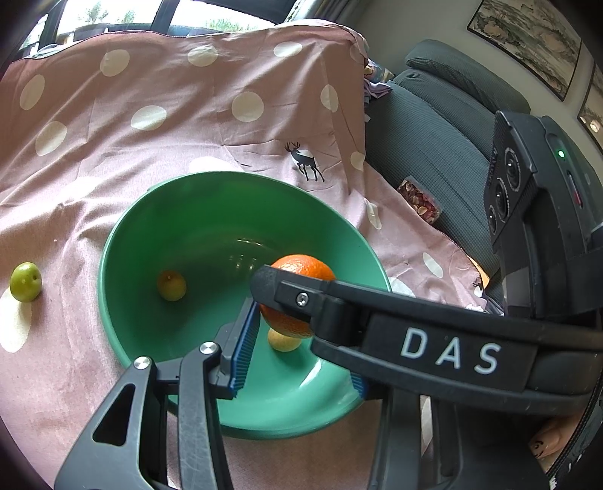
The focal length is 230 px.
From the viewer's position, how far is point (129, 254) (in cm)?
12.5

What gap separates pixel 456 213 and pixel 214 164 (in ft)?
1.859

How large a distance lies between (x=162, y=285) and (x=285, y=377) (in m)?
0.123

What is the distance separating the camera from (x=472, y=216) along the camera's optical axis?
1.585ft

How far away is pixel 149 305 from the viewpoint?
14.3cm

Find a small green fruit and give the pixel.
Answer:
[25, 282]

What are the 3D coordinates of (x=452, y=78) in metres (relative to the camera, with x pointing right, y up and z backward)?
(0.575, 0.642, -0.562)

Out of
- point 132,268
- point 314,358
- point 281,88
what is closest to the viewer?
point 132,268

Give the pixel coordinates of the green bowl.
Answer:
[124, 230]

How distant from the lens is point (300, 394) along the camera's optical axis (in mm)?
153

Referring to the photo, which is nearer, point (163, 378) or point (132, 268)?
point (163, 378)

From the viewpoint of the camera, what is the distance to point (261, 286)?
0.105 metres

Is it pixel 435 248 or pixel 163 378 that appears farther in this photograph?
pixel 435 248

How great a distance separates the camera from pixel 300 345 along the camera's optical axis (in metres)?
0.191

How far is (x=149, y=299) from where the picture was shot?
0.145m

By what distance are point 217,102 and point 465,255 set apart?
25.57 inches

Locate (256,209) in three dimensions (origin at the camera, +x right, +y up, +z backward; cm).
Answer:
(-4.5, 3.7, -22.0)

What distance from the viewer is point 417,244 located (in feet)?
1.597

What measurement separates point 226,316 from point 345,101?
21.06 inches
